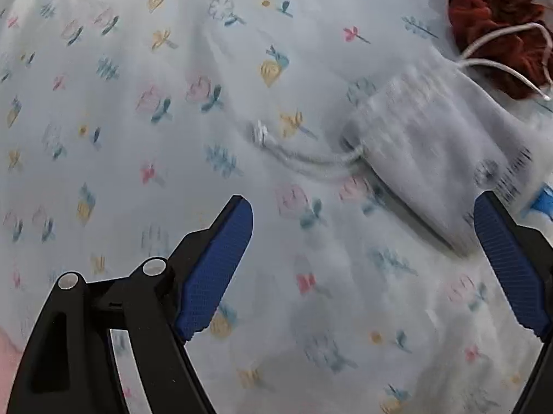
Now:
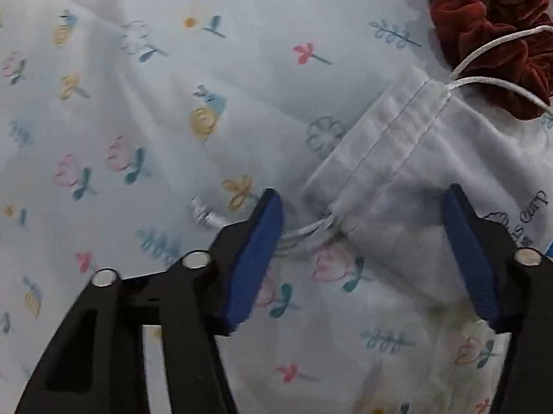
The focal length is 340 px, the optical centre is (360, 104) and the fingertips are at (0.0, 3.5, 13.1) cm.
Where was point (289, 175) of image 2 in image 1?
[331, 116]
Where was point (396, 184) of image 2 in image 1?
[412, 130]
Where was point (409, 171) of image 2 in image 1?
[422, 120]
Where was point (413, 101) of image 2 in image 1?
[429, 71]
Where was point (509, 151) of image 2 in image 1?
[502, 116]
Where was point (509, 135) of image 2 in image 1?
[505, 108]
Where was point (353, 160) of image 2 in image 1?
[380, 107]
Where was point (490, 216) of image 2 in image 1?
[483, 163]
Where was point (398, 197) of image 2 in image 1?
[412, 140]
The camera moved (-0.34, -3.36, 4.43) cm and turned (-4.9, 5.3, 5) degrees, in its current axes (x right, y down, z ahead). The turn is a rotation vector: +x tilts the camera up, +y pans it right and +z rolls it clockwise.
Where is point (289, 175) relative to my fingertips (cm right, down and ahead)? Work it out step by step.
Same point in image 1: (331, 116)
Lens distortion: small
Without the rotation = (331, 116) rotated by (4.9, -5.3, -5) degrees = (299, 91)
Parallax in y = 91 − 175 = -84 px
Pixels from centre = 91 − 104 = -13 px
Depth = (focal length × move down − pixels from centre × move ahead) ÷ parallax = (340 × (-3.36) − (-13) × 4.43) ÷ (-84) = (-1142.4 − (-57.59)) ÷ (-84) = -1084.81 ÷ (-84) = 12.9 cm
Right of the camera ≈ -2.8 cm
Down from the camera ≈ 2.8 cm
From the fingertips = (right, down, depth) − fingertips = (-2.8, 2.8, 12.9) − (0.0, 3.5, 13.1) = (-2.8, -0.7, -0.2) cm
If I closed now, would that point be between the fingertips? maybe
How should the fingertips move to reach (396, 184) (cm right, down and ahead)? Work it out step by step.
Same point in image 1: (412, 130)
Lens distortion: small
Without the rotation = (412, 130) rotated by (4.9, -5.3, -5) degrees = (381, 98)
Parallax in y = 98 − 184 = -86 px
Pixels from centre = 98 − 104 = -6 px
Depth = (focal length × move down − pixels from centre × move ahead) ÷ parallax = (340 × (-3.36) − (-6) × 4.43) ÷ (-86) = (-1142.4 − (-26.58)) ÷ (-86) = -1115.82 ÷ (-86) = 13.0 cm
Right of the camera ≈ 1.4 cm
Down from the camera ≈ 3.2 cm
From the fingertips = (right, down, depth) − fingertips = (1.4, 3.2, 13.0) − (0.0, 3.5, 13.1) = (1.4, -0.3, -0.1) cm
If I closed now, would that point be between the fingertips? yes
